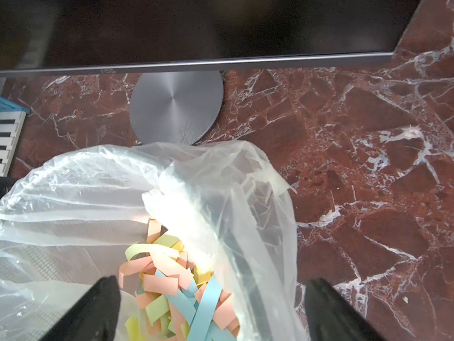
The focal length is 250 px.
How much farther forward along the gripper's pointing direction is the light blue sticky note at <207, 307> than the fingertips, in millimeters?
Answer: Approximately 121 mm
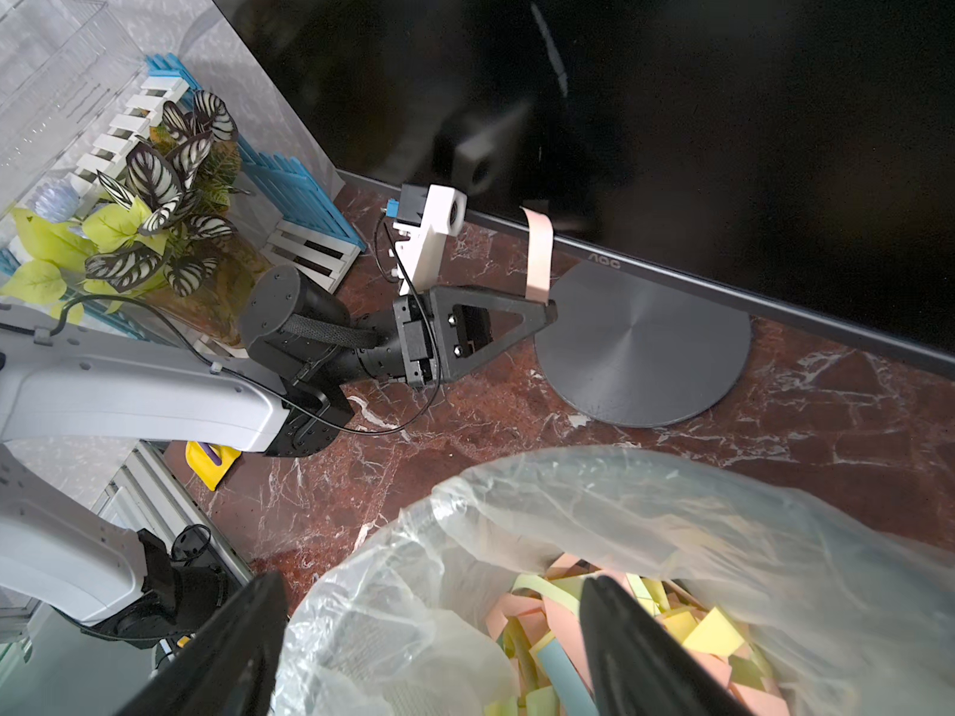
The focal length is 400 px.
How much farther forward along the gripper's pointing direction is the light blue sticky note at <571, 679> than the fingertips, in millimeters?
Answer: Approximately 94 mm
